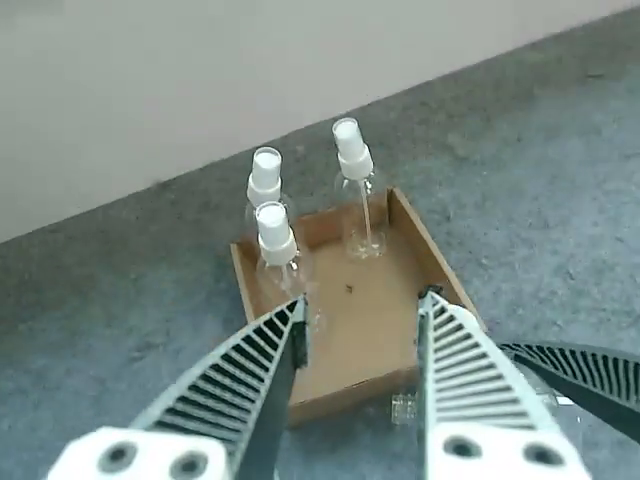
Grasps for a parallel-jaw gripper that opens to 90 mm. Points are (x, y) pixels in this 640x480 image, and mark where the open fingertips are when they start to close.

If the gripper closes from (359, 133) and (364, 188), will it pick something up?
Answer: Yes

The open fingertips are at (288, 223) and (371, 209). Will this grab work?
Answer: No

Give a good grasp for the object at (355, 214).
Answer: [[316, 165], [393, 155]]

